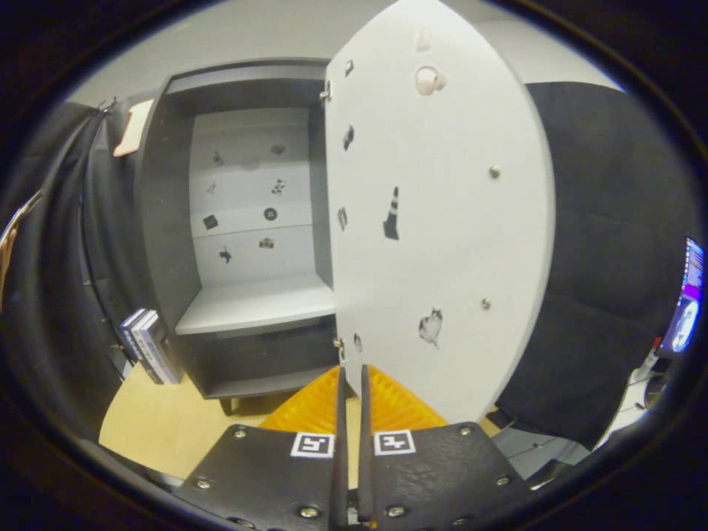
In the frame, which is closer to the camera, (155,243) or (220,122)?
(155,243)

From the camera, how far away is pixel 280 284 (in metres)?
0.582

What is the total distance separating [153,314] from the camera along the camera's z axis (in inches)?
21.82

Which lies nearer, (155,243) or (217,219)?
(155,243)

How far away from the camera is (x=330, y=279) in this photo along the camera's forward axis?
0.539 m

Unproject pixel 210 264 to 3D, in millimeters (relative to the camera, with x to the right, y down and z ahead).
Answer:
(-393, -7, 582)

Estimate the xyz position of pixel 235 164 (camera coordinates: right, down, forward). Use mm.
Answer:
(-323, -322, 553)

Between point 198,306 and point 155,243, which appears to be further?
point 198,306

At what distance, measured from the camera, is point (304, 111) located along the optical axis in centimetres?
57.9

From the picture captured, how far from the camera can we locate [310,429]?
0.073 metres

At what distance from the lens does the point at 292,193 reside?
629 mm

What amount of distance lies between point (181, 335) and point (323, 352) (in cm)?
36.3

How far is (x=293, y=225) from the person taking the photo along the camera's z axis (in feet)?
2.124

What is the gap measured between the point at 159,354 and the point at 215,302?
341 mm

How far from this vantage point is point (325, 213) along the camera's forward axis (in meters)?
0.534

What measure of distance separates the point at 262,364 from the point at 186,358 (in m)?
0.216

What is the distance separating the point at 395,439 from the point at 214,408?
686 millimetres

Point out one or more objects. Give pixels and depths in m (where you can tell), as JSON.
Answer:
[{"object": "white flat cabinet door", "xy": [446, 221]}, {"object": "lit screen", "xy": [686, 296]}, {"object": "light back panel", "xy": [246, 199], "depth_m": 0.587}, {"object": "pale wooden tabletop", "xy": [172, 424]}, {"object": "grey box-shaped wooden cabinet", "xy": [172, 221], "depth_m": 0.411}, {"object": "black cloth wall", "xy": [615, 257]}]
